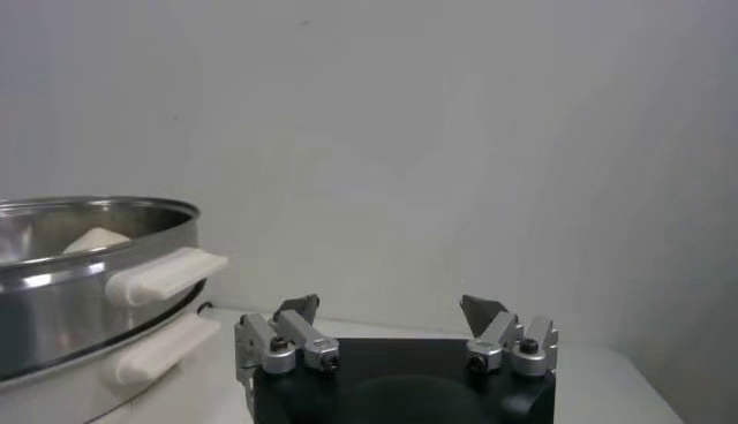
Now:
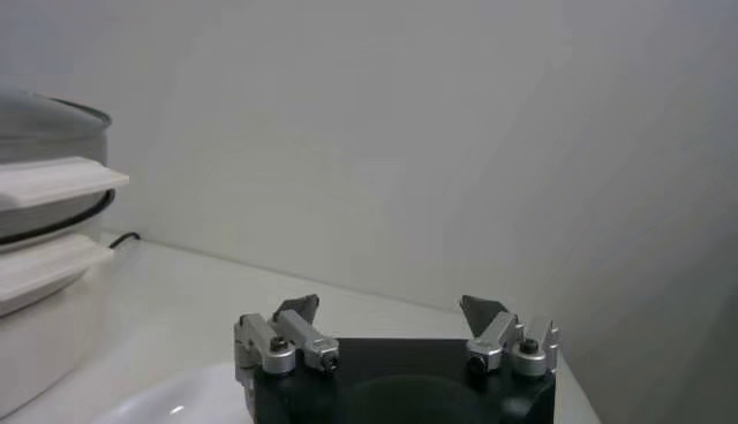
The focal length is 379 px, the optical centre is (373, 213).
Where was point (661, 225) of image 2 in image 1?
[713, 224]
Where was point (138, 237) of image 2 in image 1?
[211, 305]
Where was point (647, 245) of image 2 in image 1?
[703, 246]
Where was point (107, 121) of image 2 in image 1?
[197, 213]
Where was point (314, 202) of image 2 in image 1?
[369, 250]
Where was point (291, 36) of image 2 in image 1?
[329, 107]
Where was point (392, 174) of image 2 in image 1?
[438, 214]
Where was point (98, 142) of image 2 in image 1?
[193, 232]
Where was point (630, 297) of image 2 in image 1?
[696, 300]
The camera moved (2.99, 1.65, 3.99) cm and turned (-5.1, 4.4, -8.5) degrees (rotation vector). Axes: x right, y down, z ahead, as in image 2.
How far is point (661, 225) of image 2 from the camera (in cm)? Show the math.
Same point in image 1: (713, 224)
Lens distortion: small
With the camera's turn undone = (713, 224) rotated by (5.1, -4.4, 8.5) degrees = (660, 236)
Disparity in y = 236 - 225 = 11 px
Pixels from centre = 236 - 213 = 23 px
Depth = (focal length * move down - pixels from centre * move ahead) / disparity = (379 * 1.65 - 23 * 3.99) / 11 = (625.35 - 91.77) / 11 = 533.58 / 11 = 48.5 cm
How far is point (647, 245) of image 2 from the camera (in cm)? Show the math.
Same point in image 1: (703, 246)
Lens distortion: small
With the camera's turn undone = (703, 246) rotated by (5.1, -4.4, 8.5) degrees = (647, 254)
Disparity in y = 254 - 245 = 9 px, too small to triangulate
Depth ~ 49.2 cm
